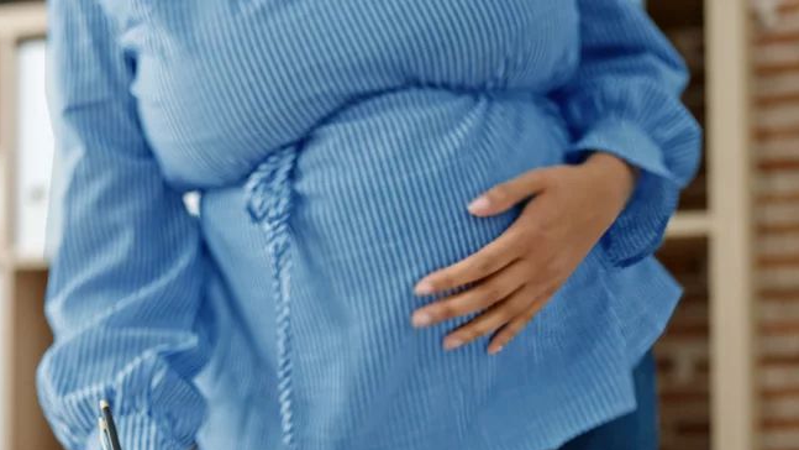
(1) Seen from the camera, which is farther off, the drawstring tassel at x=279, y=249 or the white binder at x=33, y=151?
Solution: the white binder
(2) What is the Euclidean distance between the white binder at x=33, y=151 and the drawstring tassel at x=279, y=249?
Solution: around 135.5 cm
